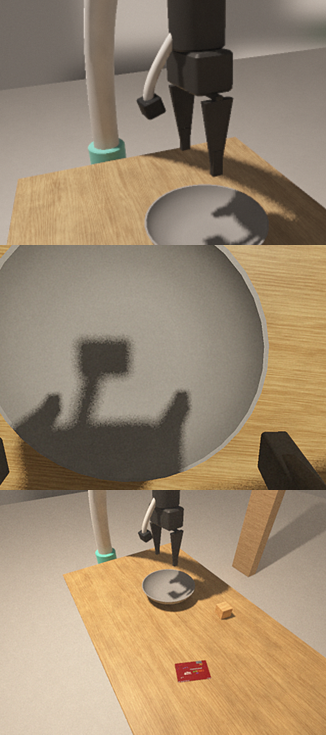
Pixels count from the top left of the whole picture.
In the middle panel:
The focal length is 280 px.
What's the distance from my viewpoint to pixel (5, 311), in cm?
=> It's about 18.4 cm away.
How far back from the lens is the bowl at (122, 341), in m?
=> I'd estimate 0.217 m.
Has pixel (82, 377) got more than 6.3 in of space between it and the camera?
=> yes
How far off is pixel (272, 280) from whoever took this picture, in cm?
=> 20.3 cm or so.
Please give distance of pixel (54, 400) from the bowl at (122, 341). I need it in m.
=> Best guess: 0.070 m.
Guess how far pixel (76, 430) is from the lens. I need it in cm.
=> That's 22.3 cm.
